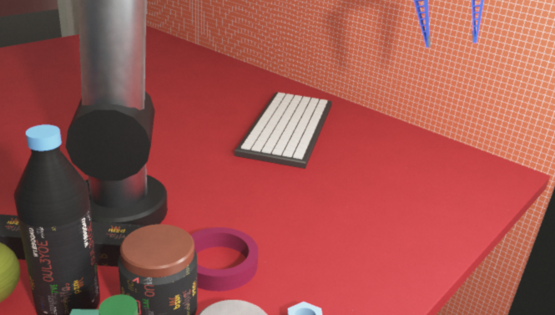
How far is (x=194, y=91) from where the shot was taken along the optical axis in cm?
123.4

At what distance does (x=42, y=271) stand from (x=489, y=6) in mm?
842

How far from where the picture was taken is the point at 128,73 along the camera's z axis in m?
0.672

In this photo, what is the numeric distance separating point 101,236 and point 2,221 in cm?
13.0

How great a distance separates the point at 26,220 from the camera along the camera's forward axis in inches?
21.59

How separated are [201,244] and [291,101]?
521mm

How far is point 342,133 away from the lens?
1.098 metres

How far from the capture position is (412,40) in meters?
1.100

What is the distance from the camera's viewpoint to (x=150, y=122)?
0.734 meters

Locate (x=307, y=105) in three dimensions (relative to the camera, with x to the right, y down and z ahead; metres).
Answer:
(0.065, -0.111, 1.174)

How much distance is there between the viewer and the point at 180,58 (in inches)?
56.18

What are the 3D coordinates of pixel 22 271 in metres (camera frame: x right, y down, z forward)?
(-0.313, 0.140, 0.681)

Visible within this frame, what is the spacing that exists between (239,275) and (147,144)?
200 millimetres

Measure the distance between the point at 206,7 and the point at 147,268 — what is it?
104.5 cm

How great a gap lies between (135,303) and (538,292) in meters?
2.039

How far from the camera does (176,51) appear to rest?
1472 mm

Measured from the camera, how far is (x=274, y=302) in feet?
2.172

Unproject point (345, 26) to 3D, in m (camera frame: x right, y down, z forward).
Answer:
(0.148, -0.287, 1.197)
